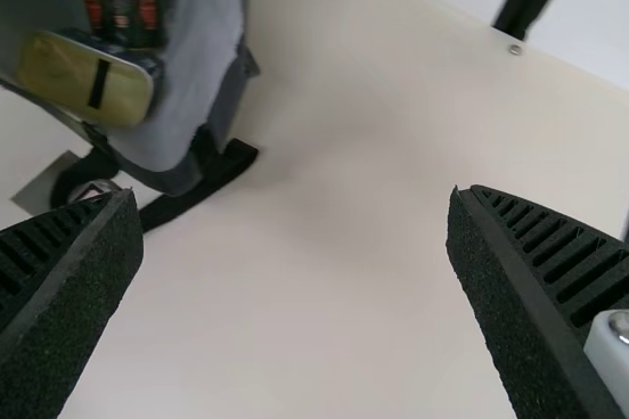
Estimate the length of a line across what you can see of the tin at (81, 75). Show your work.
Actual span ≈ 10.7 cm
Edge pixels: (21, 56), (154, 98)
Span in the image = √((154 − 21)² + (98 − 56)²) = 139 px
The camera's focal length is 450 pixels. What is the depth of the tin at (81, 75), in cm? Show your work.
Distance from the camera = focal length × actual span / span in the image = 450 × 10.7 / 139 = 34.6 cm
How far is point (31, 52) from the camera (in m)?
0.352
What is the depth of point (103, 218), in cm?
9.9
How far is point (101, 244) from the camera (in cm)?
9.5
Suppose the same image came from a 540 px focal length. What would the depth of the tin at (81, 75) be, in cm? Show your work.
Distance from the camera = focal length × actual span / span in the image = 540 × 10.7 / 139 = 41.6 cm
